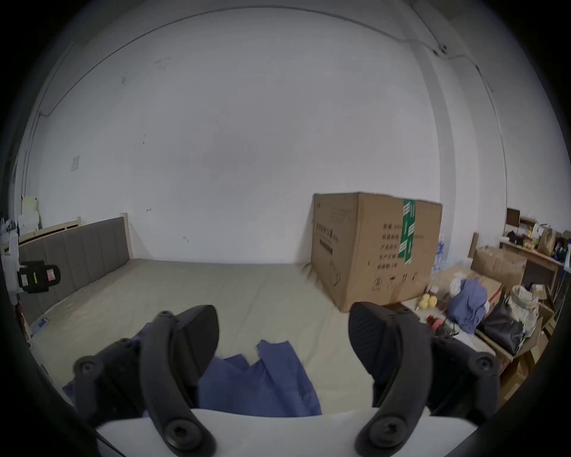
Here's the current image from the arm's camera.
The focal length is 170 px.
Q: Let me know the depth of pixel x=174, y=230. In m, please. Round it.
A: 1.07 m
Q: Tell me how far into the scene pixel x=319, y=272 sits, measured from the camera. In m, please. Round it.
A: 0.99 m
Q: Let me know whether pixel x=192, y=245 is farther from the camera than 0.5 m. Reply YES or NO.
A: YES
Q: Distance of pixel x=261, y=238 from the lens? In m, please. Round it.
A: 1.16 m
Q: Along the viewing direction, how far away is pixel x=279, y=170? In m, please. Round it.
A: 1.09 m
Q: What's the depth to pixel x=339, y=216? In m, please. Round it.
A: 0.73 m
